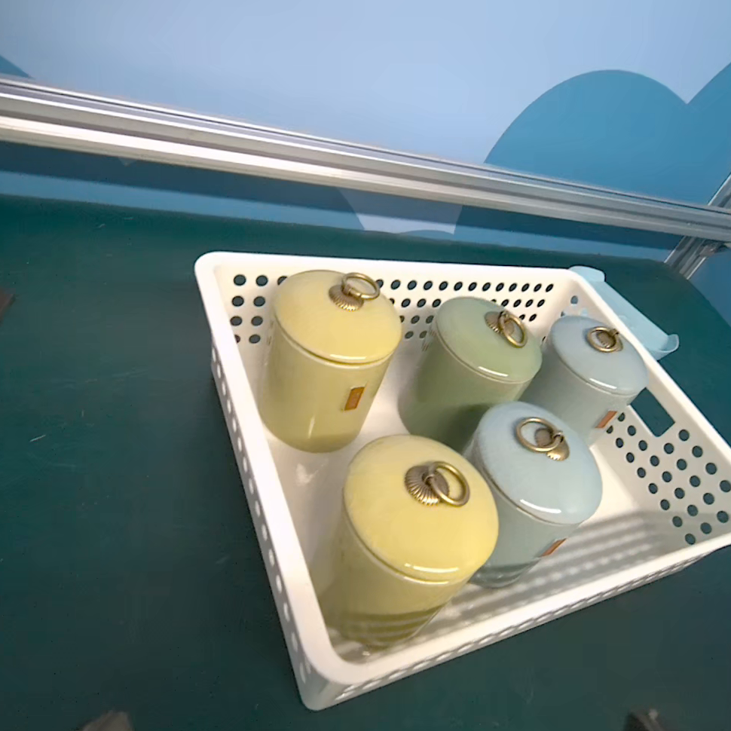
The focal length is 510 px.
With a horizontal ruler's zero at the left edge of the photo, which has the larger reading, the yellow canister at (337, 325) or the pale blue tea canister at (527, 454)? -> the pale blue tea canister
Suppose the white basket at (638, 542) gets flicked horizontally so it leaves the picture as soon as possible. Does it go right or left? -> right
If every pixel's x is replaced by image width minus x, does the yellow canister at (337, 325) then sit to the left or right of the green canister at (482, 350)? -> right
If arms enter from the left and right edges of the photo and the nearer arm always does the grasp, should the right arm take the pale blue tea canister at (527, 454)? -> yes
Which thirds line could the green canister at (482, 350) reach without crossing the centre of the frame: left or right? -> right
